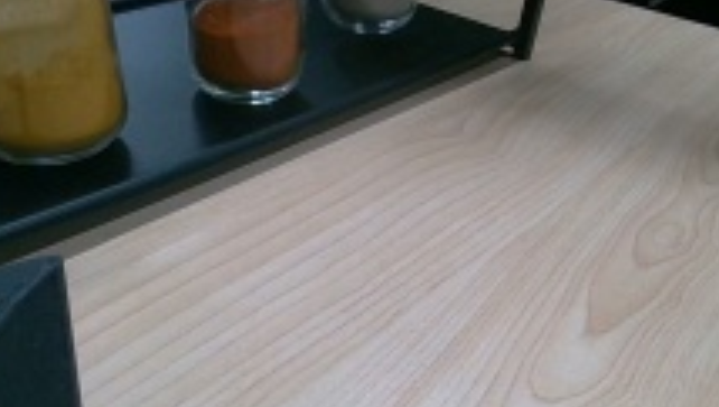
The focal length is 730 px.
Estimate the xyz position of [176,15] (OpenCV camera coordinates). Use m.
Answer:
(-0.124, -0.127, 0.497)

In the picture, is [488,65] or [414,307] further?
[488,65]

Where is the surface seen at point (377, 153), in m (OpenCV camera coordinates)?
(0.010, -0.026, 0.390)

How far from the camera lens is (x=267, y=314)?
26.9 cm

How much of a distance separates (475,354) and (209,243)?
0.393 ft

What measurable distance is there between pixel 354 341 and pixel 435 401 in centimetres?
3.8

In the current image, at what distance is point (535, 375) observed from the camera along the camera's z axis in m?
0.25

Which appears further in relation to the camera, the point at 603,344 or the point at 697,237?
the point at 697,237

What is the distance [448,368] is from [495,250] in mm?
81

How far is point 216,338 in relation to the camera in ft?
0.84

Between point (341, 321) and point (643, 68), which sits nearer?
point (341, 321)

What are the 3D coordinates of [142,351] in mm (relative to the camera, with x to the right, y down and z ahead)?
(-74, 51, 247)

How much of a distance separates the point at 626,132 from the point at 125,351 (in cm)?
32.4

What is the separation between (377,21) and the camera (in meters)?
0.47

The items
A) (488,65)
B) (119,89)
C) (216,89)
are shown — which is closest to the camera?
(119,89)

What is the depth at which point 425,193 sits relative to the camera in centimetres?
35.7

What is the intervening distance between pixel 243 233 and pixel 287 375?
0.09 m

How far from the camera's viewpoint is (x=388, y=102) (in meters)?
0.44

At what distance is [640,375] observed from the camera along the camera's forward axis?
0.26 metres

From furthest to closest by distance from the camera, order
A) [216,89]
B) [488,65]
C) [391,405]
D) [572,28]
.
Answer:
[572,28]
[488,65]
[216,89]
[391,405]

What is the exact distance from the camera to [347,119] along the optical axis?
0.41 meters

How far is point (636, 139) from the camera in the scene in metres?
0.43

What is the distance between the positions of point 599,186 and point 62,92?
261mm
